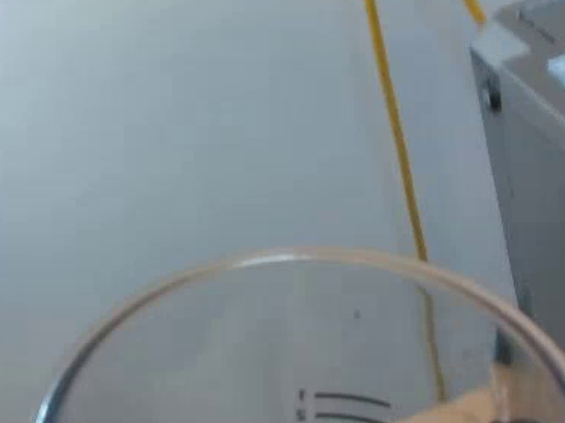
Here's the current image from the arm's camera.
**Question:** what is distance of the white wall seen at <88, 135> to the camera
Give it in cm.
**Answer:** 97.5 cm.

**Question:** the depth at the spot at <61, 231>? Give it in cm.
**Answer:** 101.5 cm.

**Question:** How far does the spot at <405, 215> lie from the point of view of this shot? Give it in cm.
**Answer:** 108.8 cm.

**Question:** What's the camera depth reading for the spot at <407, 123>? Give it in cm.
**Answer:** 103.1 cm.

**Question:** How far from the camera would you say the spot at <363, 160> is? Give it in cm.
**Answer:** 104.8 cm.

